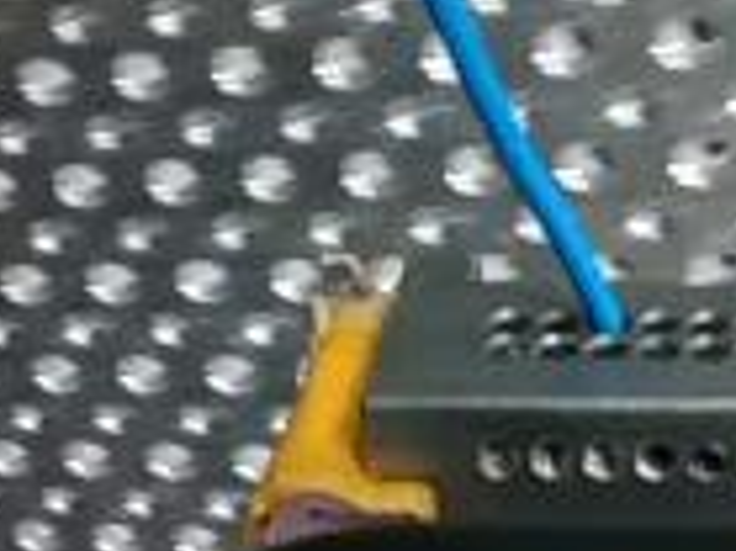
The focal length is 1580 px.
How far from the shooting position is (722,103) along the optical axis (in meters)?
0.242

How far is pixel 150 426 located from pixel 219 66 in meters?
0.083

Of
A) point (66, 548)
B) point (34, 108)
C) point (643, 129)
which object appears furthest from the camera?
point (66, 548)

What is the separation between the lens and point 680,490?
116 millimetres

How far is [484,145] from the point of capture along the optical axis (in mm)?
264

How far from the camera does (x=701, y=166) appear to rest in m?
0.250

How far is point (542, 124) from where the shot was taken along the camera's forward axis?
25.7cm

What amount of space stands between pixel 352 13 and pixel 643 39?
49mm

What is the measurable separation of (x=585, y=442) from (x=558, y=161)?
0.147 metres

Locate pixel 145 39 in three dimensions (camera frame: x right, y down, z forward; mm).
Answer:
(-37, -40, 283)

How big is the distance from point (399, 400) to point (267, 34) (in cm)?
16.2

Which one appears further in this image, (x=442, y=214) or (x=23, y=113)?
(x=23, y=113)

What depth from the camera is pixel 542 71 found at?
0.253 m

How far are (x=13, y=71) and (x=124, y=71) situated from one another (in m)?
0.022

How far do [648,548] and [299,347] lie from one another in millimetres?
219

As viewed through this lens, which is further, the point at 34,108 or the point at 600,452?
the point at 34,108

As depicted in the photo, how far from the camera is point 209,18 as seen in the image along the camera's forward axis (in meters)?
0.276

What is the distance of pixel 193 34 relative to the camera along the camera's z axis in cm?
27.8

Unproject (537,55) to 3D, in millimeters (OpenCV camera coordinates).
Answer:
(27, -35, 252)

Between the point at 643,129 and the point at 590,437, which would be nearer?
the point at 590,437

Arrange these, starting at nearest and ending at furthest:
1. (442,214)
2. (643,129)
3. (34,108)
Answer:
(643,129)
(442,214)
(34,108)

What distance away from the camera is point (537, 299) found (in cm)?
12.7

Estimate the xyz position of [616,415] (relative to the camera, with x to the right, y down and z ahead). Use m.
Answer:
(0.018, 0.010, 0.115)
